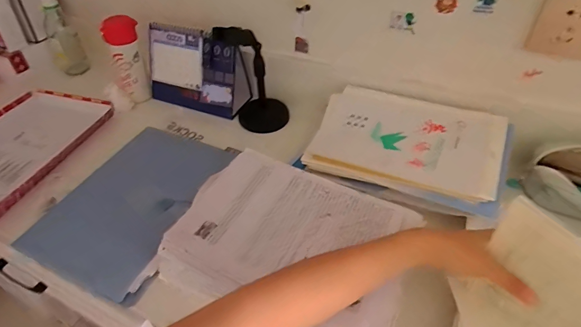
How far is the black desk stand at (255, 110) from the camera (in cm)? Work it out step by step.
Edge pixels: (233, 26), (267, 133)
Real span ≈ 23.1 cm
Span in the image = √((267 - 233)² + (133 - 26)²) = 112 px
Focal length ≈ 370 px
Distance from the camera = focal length · real span / span in the image = 370 · 23.1 / 112 = 76.3 cm
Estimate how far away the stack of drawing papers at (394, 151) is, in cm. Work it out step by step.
Edge pixels: (312, 137), (504, 179)
Real span ≈ 33.8 cm
Span in the image = √((504 - 312)² + (179 - 137)²) = 197 px
Distance from the camera = focal length · real span / span in the image = 370 · 33.8 / 197 = 63.5 cm
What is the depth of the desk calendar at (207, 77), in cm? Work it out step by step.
Edge pixels: (149, 56), (253, 85)
Real span ≈ 24.6 cm
Span in the image = √((253 - 149)² + (85 - 56)²) = 108 px
Distance from the camera = focal length · real span / span in the image = 370 · 24.6 / 108 = 84.3 cm
